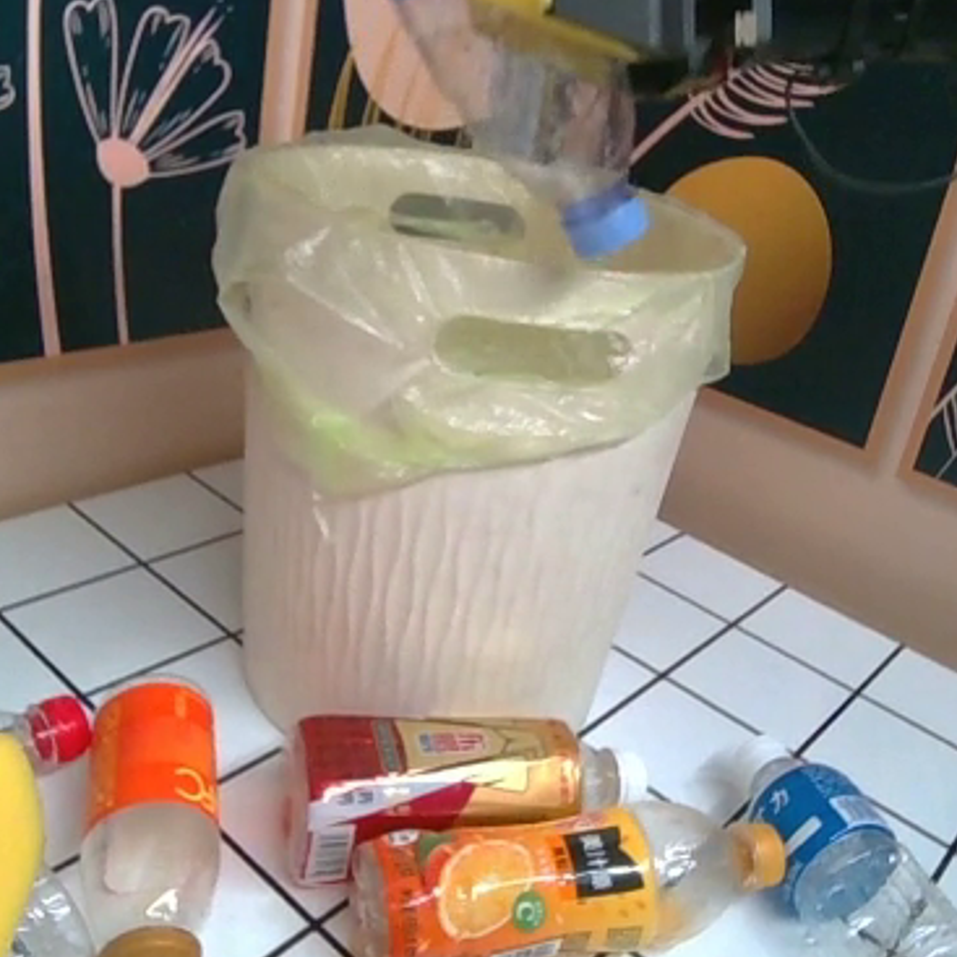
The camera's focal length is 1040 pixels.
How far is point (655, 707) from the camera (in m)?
0.66
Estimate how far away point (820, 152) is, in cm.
82.6
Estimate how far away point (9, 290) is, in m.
0.68
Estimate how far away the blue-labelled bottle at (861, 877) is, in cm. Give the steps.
Real size ≈ 6.4 cm
Opposite edges: (802, 926), (900, 845)
Apparent size = √((900 − 802)² + (926 − 845)²) = 127 px
Distance = focal length × real size ÷ apparent size = 1040 × 6.4 ÷ 127 = 52.4 cm
